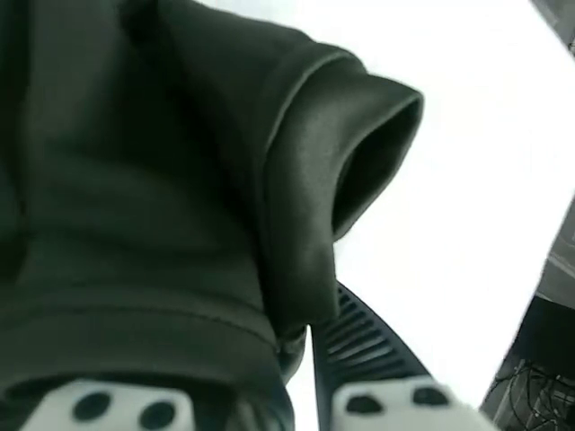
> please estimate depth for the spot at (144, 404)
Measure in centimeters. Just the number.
7.2
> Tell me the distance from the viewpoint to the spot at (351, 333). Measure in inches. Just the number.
4.0
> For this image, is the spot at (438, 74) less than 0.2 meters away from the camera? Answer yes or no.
No.
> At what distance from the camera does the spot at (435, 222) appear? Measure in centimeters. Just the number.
29.9
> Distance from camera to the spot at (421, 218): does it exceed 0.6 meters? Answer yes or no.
No.
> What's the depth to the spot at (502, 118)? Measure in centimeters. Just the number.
31.3
